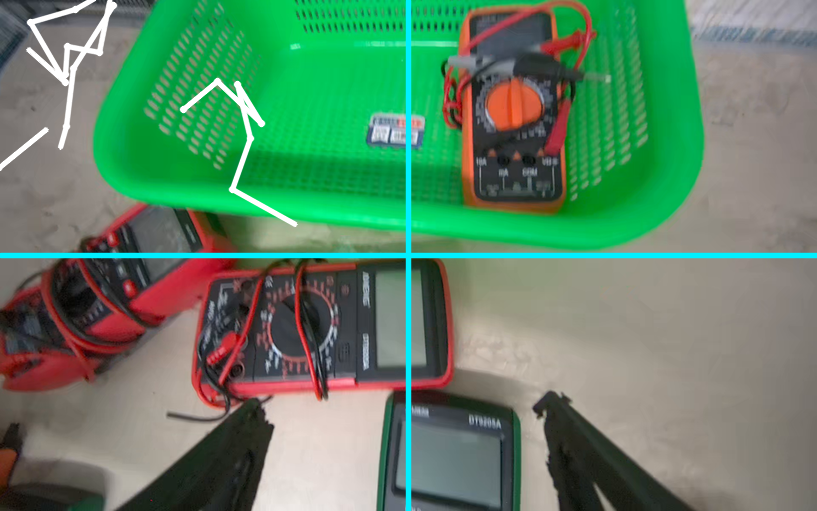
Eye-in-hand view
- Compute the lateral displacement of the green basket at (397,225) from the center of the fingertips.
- 4 millimeters to the left
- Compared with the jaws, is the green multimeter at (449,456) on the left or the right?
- right
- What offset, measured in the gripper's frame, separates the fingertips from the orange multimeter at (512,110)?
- 81 millimeters to the right; 80 millimeters up; 181 millimeters forward
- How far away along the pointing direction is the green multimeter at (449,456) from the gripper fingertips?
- 45 millimeters
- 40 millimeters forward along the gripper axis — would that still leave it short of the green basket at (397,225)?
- yes
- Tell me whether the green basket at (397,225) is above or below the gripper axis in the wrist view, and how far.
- 31 millimeters up
